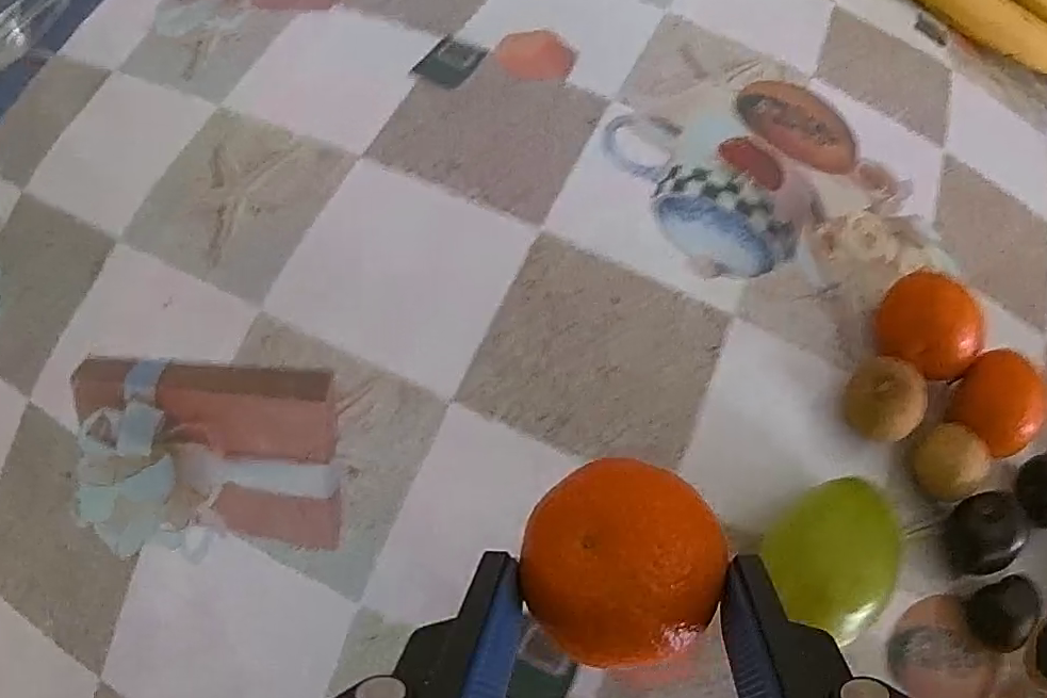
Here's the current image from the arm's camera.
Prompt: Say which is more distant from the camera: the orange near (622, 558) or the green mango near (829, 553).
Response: green mango

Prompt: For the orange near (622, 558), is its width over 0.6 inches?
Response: Yes.

